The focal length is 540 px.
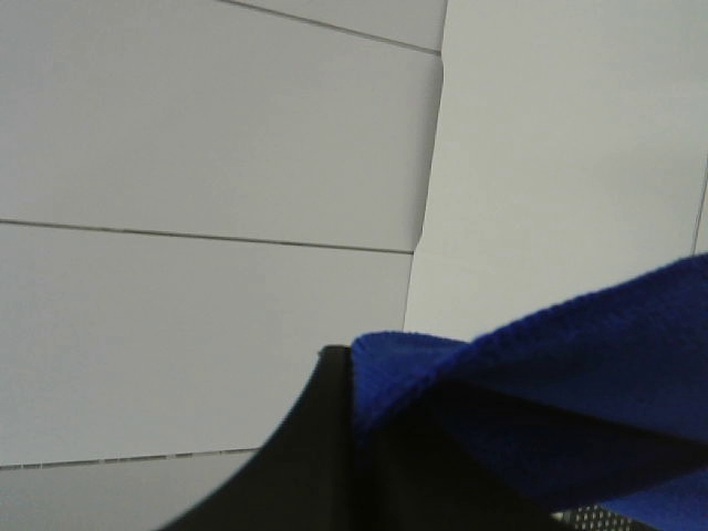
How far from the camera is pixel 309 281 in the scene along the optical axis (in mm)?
1023

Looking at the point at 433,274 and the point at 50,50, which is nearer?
the point at 50,50

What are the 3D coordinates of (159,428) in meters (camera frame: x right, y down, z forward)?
(-0.330, 0.322, 0.945)

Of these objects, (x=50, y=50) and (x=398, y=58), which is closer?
(x=50, y=50)

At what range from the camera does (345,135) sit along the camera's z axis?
3.383 feet

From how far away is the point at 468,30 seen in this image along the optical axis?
1015mm

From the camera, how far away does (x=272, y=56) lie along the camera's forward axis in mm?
958

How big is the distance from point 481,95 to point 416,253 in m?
0.345

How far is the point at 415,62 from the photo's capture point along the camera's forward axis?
3.531 ft

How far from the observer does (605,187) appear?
0.702 m

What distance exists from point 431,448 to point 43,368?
0.936 m

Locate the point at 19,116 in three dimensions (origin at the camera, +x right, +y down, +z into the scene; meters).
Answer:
(-0.484, -0.182, 0.803)

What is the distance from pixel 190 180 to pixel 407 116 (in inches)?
17.21

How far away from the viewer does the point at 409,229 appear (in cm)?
110.1

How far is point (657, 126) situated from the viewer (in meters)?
0.641

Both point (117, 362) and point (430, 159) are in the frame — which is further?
point (430, 159)

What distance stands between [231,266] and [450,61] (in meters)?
0.573
